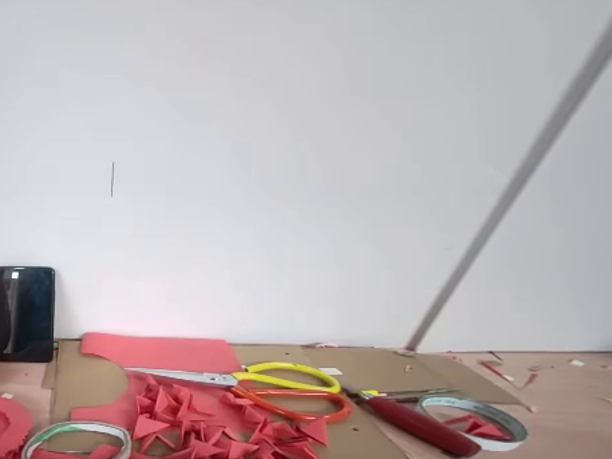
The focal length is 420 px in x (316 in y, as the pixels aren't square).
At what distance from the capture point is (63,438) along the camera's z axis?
0.30m

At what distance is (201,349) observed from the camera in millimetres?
530

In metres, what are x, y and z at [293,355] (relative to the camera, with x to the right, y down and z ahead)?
(0.001, 0.211, 0.591)

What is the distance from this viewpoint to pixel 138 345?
0.49 metres

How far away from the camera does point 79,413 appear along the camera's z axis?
340 mm

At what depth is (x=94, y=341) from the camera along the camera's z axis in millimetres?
485

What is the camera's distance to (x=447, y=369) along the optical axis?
660mm

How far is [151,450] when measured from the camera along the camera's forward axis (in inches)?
12.48

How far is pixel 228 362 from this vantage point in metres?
0.52

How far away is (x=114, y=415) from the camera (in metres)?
0.35
